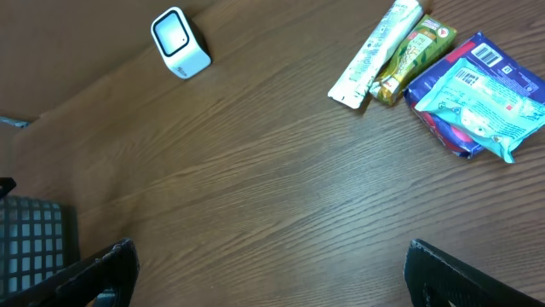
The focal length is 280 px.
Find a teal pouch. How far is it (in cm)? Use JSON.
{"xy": [496, 115], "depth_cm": 32.5}
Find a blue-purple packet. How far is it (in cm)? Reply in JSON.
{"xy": [479, 50], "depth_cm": 36.1}
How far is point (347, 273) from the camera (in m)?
0.425
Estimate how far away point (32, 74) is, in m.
0.772
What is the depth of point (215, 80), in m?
0.620
